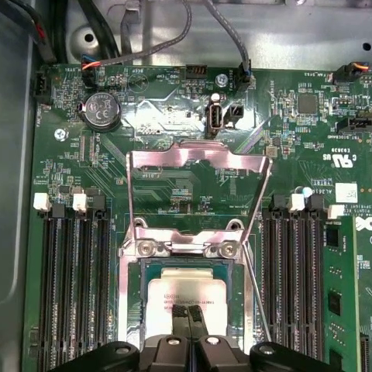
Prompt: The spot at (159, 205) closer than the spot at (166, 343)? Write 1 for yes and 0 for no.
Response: 0

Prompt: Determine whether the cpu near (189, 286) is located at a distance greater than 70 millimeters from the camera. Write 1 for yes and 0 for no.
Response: 1

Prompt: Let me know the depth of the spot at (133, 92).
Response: 182 millimeters

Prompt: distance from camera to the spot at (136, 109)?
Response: 181 millimeters

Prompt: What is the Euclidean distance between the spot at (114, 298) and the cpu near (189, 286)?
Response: 43 millimeters

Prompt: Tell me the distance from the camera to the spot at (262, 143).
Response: 185 millimeters

